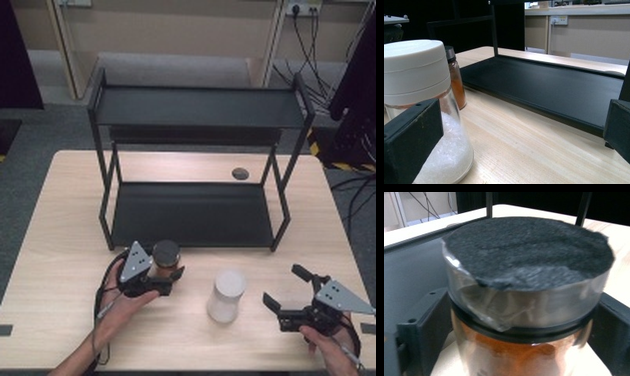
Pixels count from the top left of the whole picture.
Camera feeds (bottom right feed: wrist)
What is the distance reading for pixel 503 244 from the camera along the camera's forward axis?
0.066 meters

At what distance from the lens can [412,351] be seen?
2.61 inches

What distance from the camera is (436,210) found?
1.521 metres

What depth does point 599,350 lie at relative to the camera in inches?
3.20

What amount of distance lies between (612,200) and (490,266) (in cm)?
99.6

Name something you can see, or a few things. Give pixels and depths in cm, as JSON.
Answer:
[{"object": "jar", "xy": [522, 310], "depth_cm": 5.1}]

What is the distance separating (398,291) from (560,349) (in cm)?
21.4

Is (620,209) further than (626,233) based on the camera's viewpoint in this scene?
Yes

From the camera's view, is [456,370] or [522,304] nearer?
[522,304]

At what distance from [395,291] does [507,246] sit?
0.669ft

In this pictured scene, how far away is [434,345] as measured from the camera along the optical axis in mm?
74

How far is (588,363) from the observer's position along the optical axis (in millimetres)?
146

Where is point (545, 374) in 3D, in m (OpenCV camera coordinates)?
(0.014, 0.033, 0.067)

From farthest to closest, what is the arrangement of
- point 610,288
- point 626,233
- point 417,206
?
point 417,206, point 626,233, point 610,288

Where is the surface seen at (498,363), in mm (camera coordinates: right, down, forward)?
(-3, 28, 64)

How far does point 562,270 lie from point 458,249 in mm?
34

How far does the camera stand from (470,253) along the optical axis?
0.199ft

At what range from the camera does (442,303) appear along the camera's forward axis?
0.083 metres
